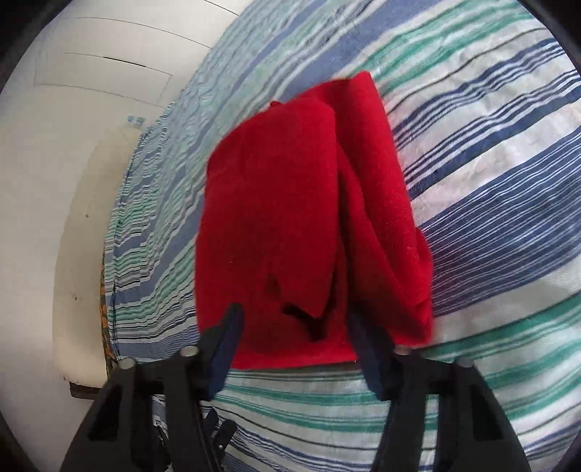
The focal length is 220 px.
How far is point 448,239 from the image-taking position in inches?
3.61

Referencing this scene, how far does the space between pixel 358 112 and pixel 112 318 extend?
0.99 metres

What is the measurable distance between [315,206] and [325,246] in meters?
0.02

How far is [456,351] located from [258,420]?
18.4 centimetres

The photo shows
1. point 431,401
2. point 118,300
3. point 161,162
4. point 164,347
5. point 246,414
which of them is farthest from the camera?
point 161,162

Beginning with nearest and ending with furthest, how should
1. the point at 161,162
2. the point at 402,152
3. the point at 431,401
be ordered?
the point at 431,401 → the point at 402,152 → the point at 161,162

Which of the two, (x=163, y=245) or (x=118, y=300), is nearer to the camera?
(x=163, y=245)

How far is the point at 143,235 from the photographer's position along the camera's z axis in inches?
27.63

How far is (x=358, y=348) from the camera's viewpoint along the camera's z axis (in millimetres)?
84

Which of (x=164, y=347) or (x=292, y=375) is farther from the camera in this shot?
(x=164, y=347)

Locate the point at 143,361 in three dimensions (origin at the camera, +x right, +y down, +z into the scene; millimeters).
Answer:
(-495, 373, 547)

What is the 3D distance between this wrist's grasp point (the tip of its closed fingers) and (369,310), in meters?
0.05

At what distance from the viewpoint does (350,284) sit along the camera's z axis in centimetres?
10.7

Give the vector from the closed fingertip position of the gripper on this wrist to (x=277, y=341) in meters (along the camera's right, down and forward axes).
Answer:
(-0.010, 0.019, -0.004)

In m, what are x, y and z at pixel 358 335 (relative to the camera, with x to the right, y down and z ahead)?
(0.027, 0.036, 0.086)

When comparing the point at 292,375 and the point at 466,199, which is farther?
the point at 292,375

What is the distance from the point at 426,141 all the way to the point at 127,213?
3.563 ft

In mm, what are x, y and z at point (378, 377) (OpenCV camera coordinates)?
(29, 44, 63)

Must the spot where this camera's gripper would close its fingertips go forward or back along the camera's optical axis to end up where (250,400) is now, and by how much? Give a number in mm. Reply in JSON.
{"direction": "forward", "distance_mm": 50}

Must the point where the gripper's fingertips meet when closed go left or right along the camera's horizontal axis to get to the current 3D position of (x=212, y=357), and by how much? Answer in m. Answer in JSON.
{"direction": "left", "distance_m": 0.030}

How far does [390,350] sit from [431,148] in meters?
0.11

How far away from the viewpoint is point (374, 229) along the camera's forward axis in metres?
0.10

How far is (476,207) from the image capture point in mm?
81

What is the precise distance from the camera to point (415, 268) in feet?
0.30

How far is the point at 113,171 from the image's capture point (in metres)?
0.96

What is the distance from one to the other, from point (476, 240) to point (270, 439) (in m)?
0.23

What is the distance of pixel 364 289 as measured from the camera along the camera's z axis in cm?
10.1
